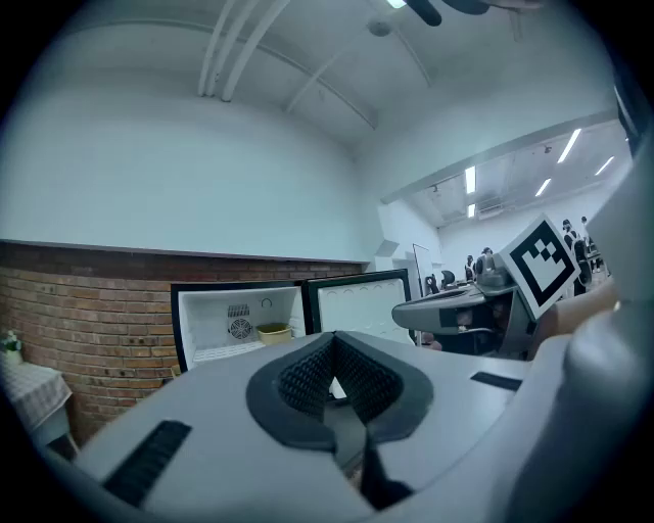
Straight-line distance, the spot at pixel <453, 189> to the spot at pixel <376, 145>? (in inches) 107.8
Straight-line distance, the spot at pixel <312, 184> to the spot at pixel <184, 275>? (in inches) 49.9
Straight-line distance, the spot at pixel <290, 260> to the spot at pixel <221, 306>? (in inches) 27.3
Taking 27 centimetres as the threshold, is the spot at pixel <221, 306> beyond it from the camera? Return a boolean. true
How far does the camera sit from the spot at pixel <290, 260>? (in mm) 1191
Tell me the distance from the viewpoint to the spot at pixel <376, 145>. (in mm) 1807
